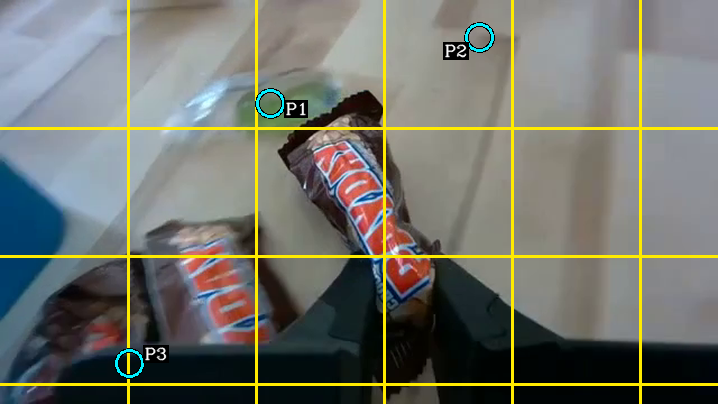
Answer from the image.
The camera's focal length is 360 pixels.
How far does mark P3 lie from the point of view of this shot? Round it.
4 centimeters
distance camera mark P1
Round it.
16 centimeters
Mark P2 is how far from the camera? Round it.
18 centimeters
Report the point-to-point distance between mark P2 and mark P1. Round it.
11 centimeters
